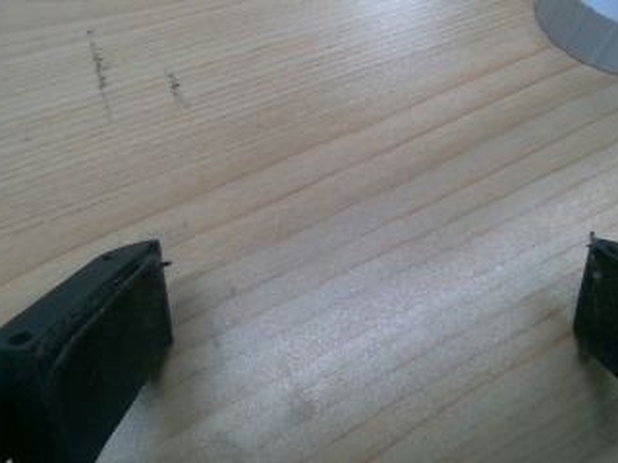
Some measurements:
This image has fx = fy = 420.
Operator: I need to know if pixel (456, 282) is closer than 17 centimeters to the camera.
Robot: Yep
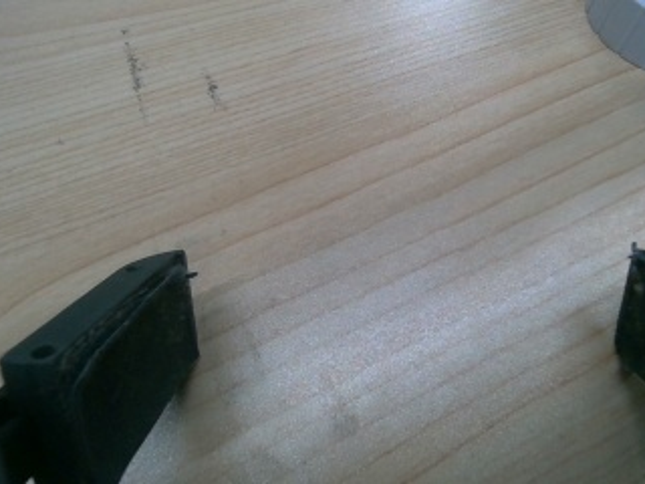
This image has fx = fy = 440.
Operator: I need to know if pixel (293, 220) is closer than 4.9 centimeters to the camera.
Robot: Nope
